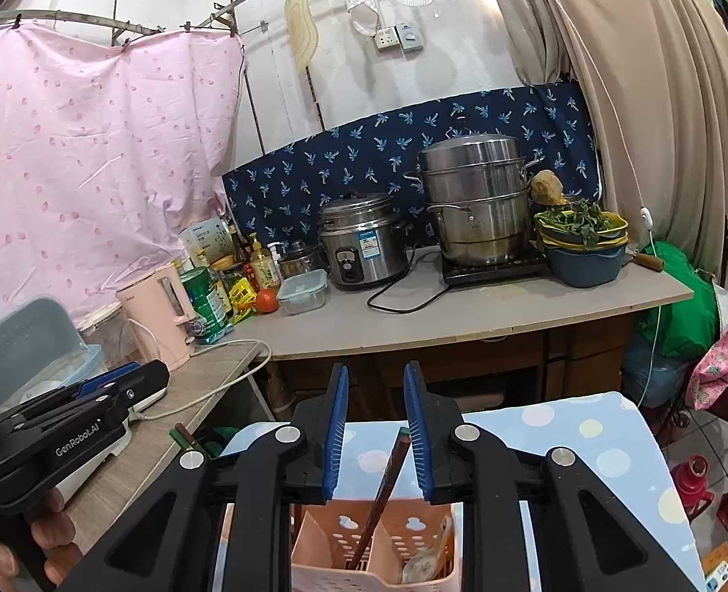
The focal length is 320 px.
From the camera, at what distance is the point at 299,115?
44.09 inches

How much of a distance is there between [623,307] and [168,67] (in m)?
1.538

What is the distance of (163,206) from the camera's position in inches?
35.82

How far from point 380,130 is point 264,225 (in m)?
0.605

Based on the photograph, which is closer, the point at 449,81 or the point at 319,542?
the point at 319,542

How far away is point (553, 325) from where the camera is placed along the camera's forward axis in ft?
1.791

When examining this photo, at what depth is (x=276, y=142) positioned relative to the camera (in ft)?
3.872

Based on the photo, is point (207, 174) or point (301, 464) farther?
point (207, 174)

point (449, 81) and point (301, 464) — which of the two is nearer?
point (301, 464)

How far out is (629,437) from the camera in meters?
0.275

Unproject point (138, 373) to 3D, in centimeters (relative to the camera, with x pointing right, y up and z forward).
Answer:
(-12.7, -4.3, 14.2)

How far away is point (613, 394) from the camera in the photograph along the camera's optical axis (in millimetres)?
354

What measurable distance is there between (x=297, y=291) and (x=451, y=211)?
463 mm

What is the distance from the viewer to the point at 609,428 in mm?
305

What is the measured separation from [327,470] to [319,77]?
52.70 inches

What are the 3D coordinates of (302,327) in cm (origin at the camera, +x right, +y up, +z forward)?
(-15.7, -7.9, 80.4)

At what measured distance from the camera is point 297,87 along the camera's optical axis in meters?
1.070
